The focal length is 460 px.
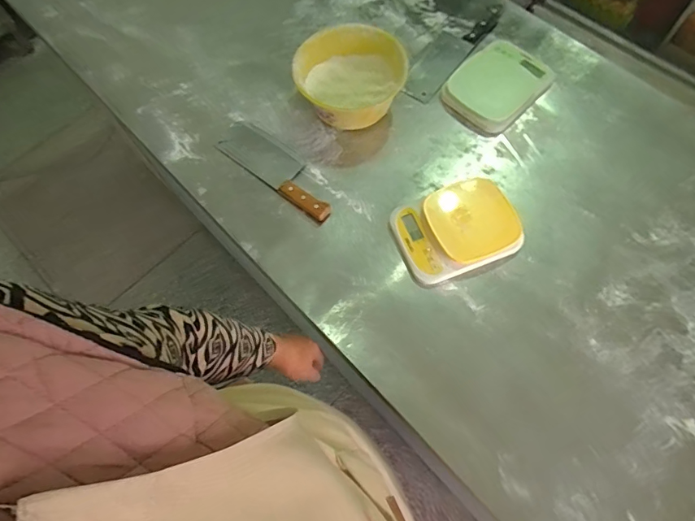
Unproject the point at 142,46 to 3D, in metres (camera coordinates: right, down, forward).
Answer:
(-0.460, -0.480, 1.019)

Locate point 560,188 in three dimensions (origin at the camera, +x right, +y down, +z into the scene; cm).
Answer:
(37.7, -12.8, 80.3)

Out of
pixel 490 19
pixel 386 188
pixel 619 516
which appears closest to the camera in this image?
pixel 619 516

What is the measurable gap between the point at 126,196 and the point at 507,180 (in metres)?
1.410

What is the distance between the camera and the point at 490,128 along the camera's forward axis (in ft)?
2.790

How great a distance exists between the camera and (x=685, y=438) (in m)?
0.639

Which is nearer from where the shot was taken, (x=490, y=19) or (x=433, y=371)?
(x=433, y=371)

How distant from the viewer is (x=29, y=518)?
16.1cm

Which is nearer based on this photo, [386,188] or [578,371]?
[578,371]

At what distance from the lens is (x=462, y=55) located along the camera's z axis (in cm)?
90.8

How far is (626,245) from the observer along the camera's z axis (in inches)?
29.73

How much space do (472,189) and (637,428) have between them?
42.6cm

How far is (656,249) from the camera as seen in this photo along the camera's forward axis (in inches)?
29.49

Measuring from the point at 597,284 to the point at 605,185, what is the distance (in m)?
0.189

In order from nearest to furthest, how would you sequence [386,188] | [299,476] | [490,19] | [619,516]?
[299,476] → [619,516] → [386,188] → [490,19]

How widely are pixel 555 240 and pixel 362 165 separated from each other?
36.1 centimetres

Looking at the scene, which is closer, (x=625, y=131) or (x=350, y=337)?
(x=350, y=337)

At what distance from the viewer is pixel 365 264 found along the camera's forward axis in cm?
76.1

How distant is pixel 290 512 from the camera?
9.52 inches

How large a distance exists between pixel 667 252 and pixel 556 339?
0.248 m

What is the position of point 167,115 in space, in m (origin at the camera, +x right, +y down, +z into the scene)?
(-0.356, -0.289, 0.903)

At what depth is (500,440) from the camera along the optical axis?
0.658 m

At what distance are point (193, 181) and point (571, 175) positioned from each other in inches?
26.89
